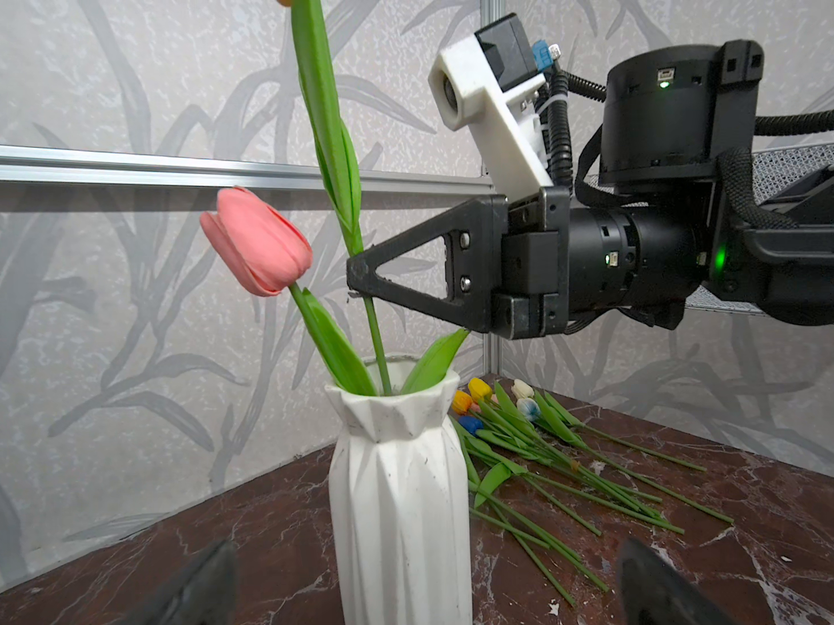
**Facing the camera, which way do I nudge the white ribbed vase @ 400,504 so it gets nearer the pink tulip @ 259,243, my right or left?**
right

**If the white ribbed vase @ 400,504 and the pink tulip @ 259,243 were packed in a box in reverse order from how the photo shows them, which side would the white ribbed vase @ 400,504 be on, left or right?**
left

